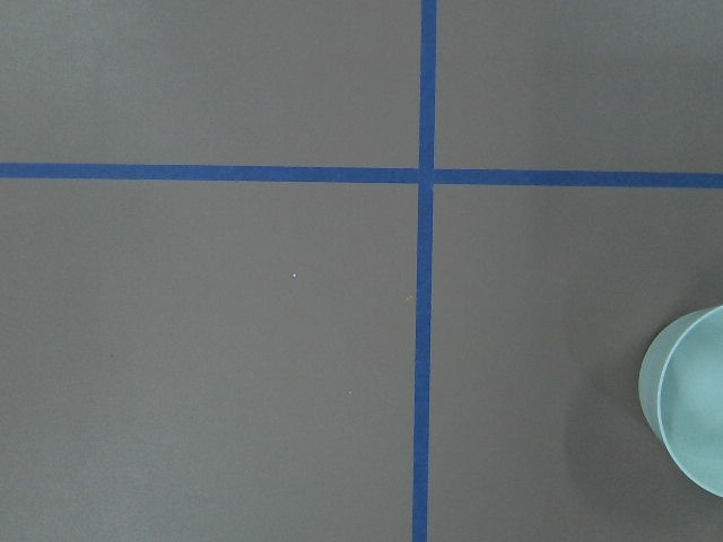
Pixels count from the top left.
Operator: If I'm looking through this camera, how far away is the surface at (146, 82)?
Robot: 34.9 centimetres
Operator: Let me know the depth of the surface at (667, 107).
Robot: 34.3 centimetres
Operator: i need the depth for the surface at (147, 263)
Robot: 35.2 centimetres
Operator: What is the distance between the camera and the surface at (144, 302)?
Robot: 35.3 centimetres
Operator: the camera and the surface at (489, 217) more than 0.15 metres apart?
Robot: yes
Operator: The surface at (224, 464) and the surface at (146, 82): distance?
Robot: 26.1 centimetres
